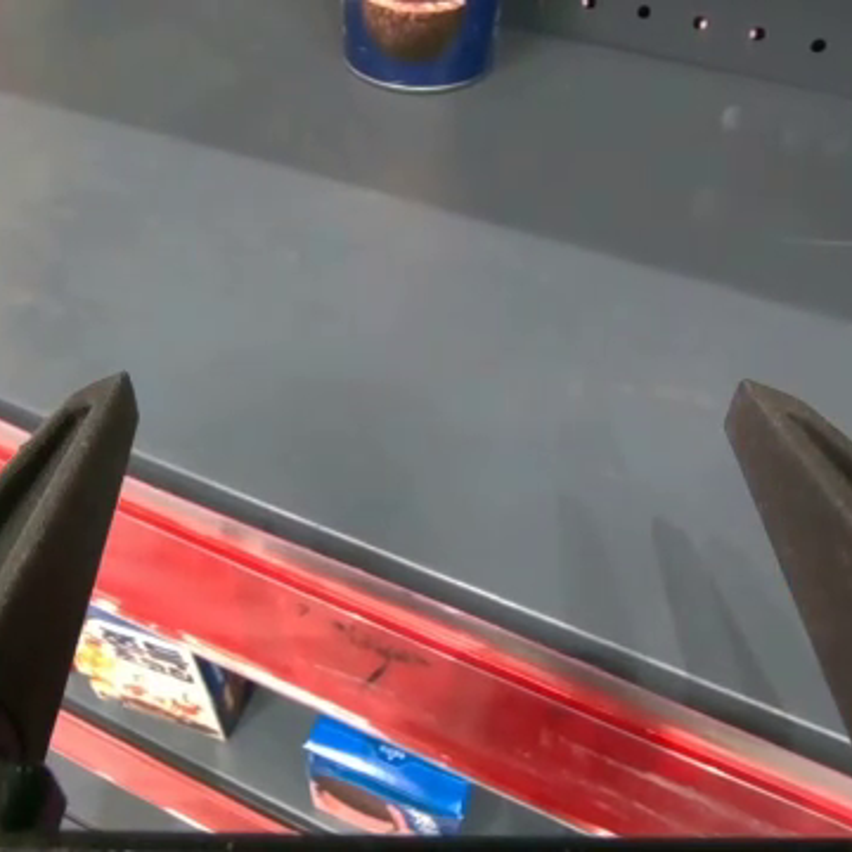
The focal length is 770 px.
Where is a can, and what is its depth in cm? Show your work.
Position in the image: (415, 39)
Edge pixels: (344, 46), (491, 46)
Span in the image = 491 - 344 = 147 px
True span ≈ 6.2 cm
Depth = focal length * true span / span in the image = 770 * 6.2 / 147 = 32.5 cm
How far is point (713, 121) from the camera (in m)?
0.32
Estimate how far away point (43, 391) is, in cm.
21.5
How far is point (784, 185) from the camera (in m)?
0.30
